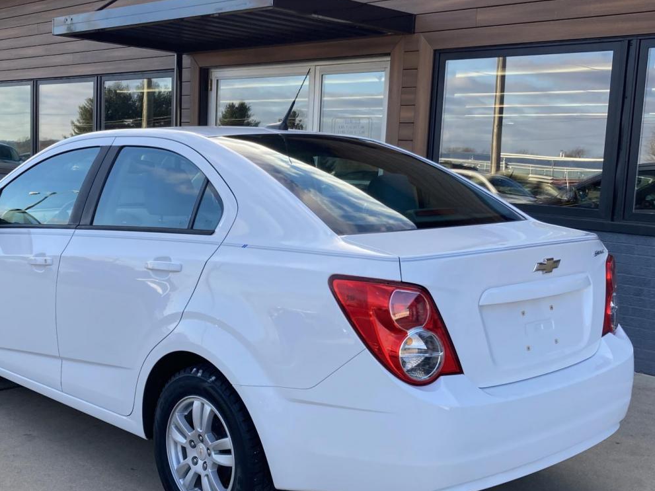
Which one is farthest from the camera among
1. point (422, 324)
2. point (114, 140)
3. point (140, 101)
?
point (140, 101)

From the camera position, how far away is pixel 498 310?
9.27 feet

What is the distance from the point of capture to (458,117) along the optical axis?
7.00 meters

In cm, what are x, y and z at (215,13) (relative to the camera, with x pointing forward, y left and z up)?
(634, 87, 180)

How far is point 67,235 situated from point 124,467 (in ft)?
3.77

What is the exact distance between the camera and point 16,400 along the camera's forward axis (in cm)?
475

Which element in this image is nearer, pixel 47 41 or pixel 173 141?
pixel 173 141

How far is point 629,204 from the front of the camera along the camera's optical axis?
235 inches

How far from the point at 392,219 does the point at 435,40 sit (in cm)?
421

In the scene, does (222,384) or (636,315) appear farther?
(636,315)

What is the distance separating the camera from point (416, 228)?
3154 mm

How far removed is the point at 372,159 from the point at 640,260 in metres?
2.91

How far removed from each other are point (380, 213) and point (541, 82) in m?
3.74

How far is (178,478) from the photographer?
129 inches

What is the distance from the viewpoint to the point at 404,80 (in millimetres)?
7269

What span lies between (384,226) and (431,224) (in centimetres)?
25

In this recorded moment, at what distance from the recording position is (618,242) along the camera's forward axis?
19.7ft

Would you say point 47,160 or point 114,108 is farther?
point 114,108

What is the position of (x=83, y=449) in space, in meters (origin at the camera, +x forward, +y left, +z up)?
(4.04, 1.24, -1.03)

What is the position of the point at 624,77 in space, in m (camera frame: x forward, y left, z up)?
(5.98, -2.12, 1.20)

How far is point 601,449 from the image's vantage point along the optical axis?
4311 mm

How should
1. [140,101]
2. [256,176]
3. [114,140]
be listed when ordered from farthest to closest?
[140,101]
[114,140]
[256,176]

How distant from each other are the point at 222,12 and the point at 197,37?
1.79 m
